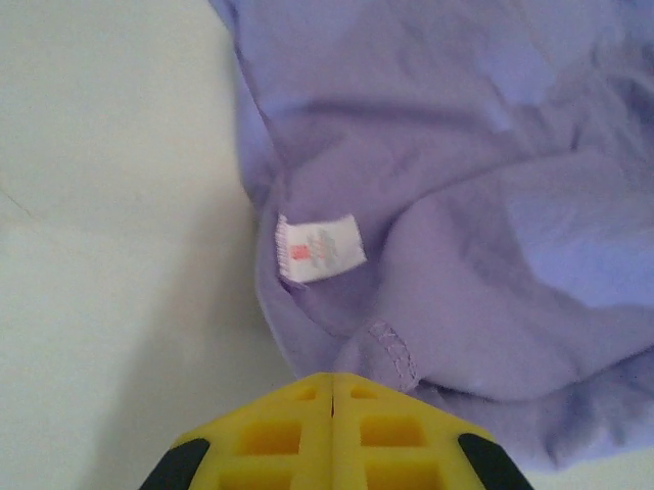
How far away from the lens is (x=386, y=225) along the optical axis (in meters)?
0.255

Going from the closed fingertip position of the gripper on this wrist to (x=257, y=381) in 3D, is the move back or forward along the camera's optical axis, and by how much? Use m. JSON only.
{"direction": "forward", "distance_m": 0.117}

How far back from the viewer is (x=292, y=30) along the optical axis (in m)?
0.271

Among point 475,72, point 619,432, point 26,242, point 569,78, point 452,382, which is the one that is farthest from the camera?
point 569,78

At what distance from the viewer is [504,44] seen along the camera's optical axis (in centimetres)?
35.9

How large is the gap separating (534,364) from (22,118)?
1.043 feet

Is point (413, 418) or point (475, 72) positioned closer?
point (413, 418)

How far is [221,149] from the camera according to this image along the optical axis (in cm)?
23.5

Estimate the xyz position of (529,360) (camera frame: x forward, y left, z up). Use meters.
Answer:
(0.248, -0.126, -0.073)

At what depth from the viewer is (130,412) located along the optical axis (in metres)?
0.185

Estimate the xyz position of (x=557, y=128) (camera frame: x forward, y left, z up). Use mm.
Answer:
(359, -207, 105)

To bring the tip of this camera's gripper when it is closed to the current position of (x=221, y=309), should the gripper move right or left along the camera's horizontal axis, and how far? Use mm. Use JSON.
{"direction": "left", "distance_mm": 58}

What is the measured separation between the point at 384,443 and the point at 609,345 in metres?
0.270

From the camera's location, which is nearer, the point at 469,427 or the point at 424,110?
the point at 469,427

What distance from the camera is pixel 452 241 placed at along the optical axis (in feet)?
0.845

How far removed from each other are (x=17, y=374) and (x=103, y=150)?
11.3cm

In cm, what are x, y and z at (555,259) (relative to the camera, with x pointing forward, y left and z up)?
(27.0, -15.4, -1.0)

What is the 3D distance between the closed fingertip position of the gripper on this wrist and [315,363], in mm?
99

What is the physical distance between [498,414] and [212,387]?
0.550ft

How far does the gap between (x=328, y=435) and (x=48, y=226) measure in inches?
7.43

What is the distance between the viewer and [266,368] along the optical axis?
0.703ft

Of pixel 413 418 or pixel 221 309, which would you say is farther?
pixel 221 309

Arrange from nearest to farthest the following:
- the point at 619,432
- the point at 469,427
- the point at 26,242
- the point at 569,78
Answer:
the point at 469,427, the point at 26,242, the point at 619,432, the point at 569,78

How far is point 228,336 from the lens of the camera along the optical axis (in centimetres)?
21.1

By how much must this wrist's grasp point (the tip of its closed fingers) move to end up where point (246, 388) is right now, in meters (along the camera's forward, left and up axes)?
(0.114, 0.043, -0.040)

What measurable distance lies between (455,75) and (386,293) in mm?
210

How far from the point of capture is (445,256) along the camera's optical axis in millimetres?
248
